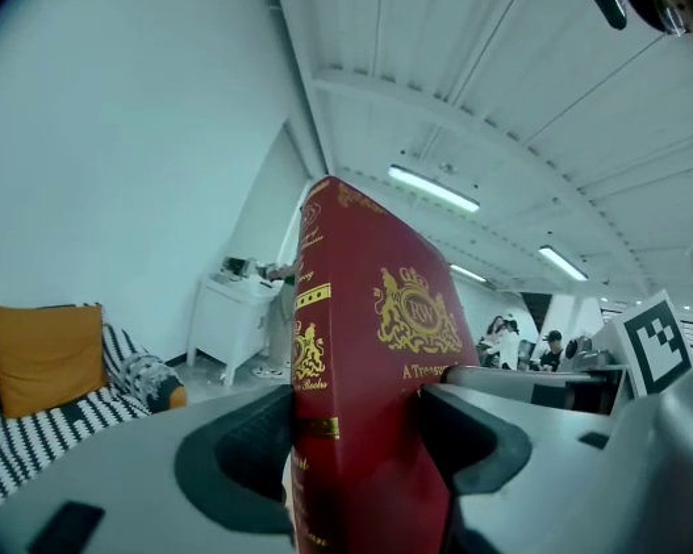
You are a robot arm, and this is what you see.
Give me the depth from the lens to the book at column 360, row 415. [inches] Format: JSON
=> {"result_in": 2.7}
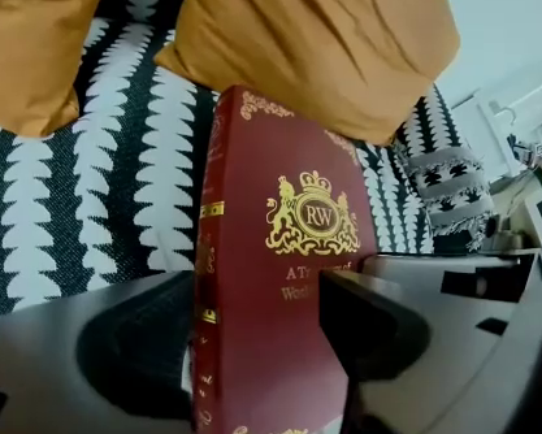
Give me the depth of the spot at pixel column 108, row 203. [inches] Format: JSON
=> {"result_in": 4.5}
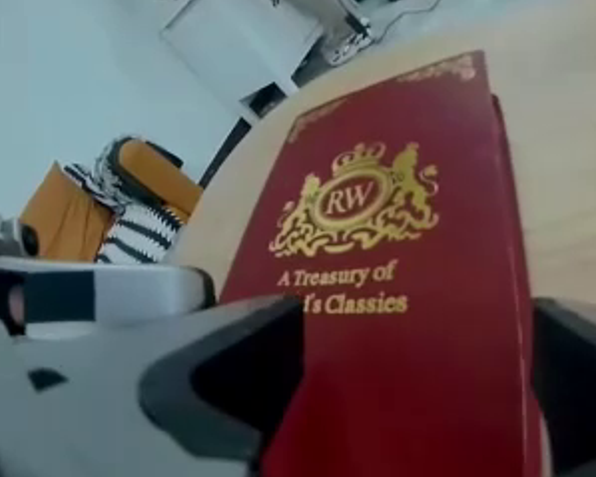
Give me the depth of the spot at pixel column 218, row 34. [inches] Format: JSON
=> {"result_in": 51.0}
